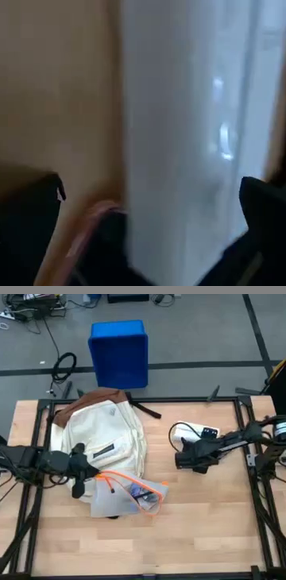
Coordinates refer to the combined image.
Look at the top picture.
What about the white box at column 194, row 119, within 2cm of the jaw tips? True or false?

false

